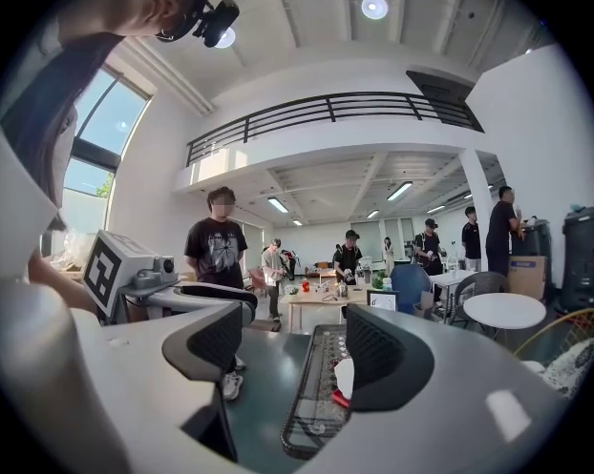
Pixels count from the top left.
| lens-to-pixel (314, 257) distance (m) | 5.4 |
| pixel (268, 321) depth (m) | 2.3 |
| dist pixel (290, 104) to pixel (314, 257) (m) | 4.7 |
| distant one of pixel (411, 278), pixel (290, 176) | pixel (290, 176) |
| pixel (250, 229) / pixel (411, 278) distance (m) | 4.9 |
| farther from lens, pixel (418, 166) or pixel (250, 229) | pixel (250, 229) |
